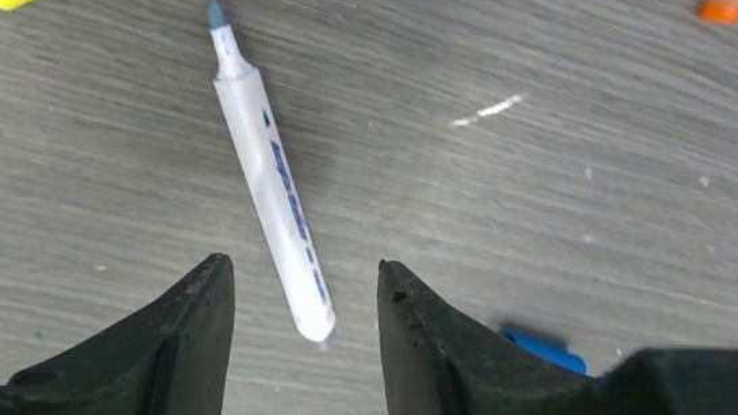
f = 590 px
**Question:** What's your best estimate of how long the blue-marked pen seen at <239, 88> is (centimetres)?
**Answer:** 10.8 cm

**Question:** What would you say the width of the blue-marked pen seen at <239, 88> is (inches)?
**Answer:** 0.5 in

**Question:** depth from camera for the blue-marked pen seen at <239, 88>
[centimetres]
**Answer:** 15.6 cm

